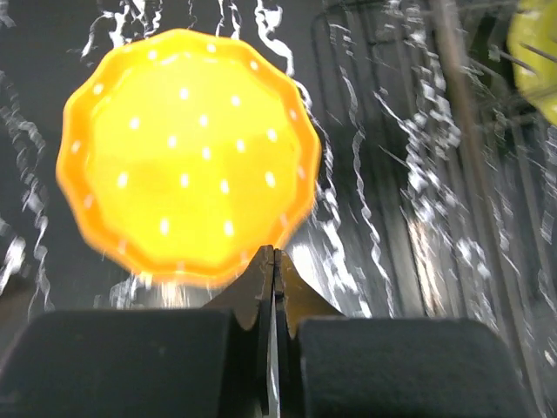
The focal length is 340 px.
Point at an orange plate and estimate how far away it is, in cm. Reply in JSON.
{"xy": [188, 163], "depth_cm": 27.6}
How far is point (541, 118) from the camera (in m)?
0.342
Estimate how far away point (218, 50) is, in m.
0.271
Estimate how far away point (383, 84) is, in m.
0.315
